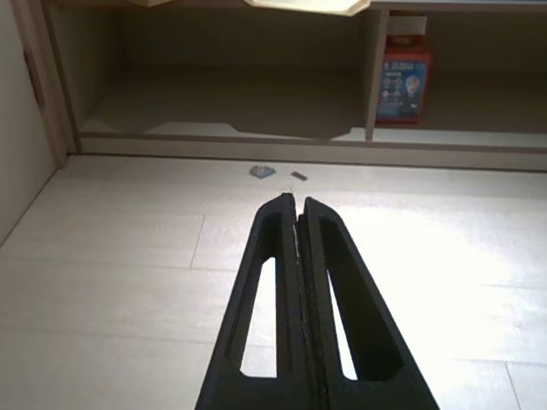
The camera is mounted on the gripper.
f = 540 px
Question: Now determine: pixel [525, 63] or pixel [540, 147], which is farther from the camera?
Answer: Pixel [525, 63].

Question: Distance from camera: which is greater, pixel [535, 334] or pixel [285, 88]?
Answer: Pixel [285, 88].

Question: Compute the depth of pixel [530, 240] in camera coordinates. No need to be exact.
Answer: 1.2 m.

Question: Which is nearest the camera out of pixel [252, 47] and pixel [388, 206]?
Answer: Pixel [388, 206].

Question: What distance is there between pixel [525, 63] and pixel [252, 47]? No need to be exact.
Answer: 0.9 m.

